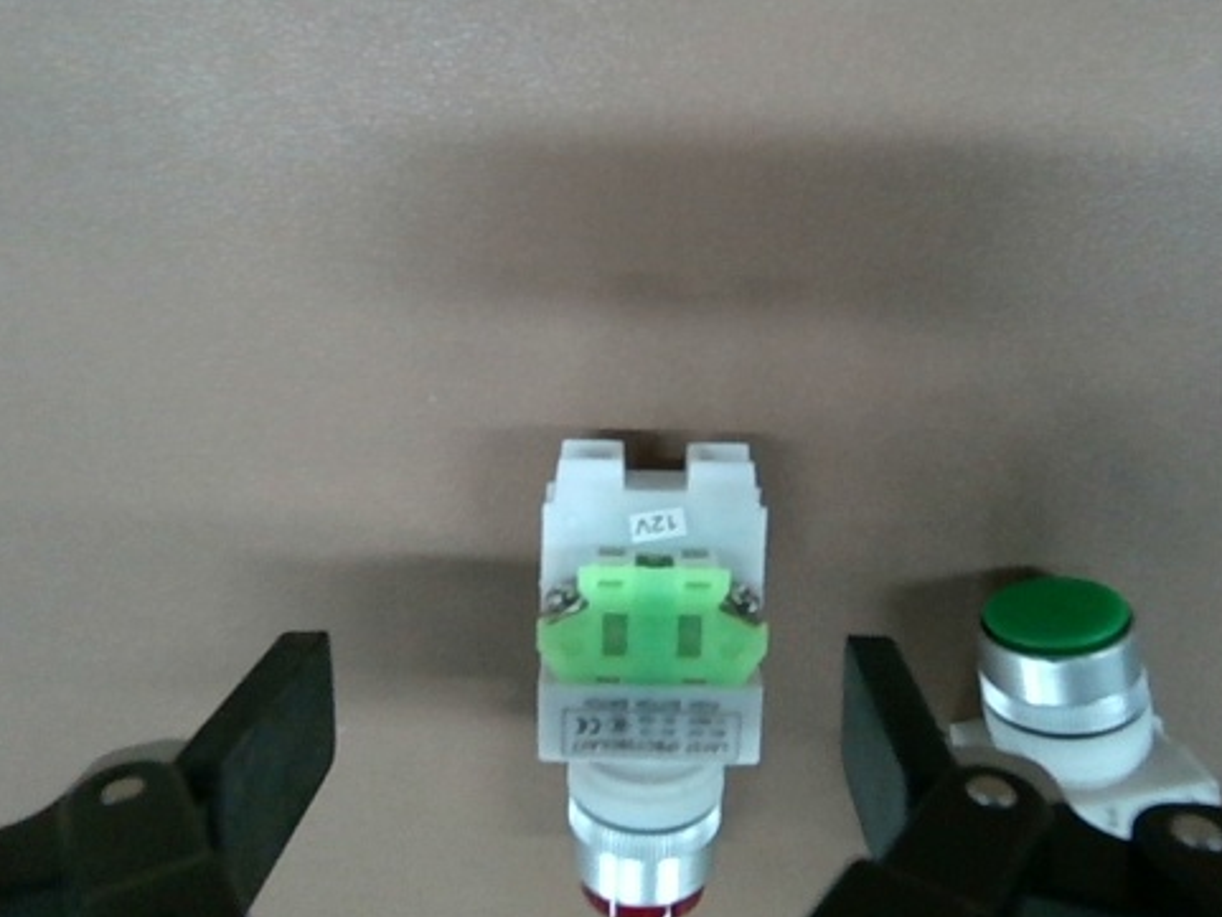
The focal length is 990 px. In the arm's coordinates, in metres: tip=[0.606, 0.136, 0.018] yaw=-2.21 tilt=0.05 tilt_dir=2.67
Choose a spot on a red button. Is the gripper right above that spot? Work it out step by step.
Red button: at (646, 687)
Where the gripper would land: (586, 700)
Gap right in the picture ~ 0.010 m
Gap up in the picture ~ 0.004 m
Picture right, in the arm's axes = (cos(yaw), sin(yaw)) = (cos(-2.21), sin(-2.21)) = (-0.597, -0.803)
Picture up, in the arm's axes = (-sin(yaw), cos(yaw)) = (0.803, -0.597)
Move = gap right * picture right + gap up * picture up = 0.010 * (-0.597, -0.803) + 0.004 * (0.803, -0.597) = (-0.003, -0.010) m
Target = tip + move = (0.606, 0.136) + (-0.003, -0.010) = (0.603, 0.126) m
Distance to move = sqrt((-0.003)**2 + (-0.010)**2) = 0.010 m
Lined up (within 0.02 m)? 0.010 < 0.02, so yes
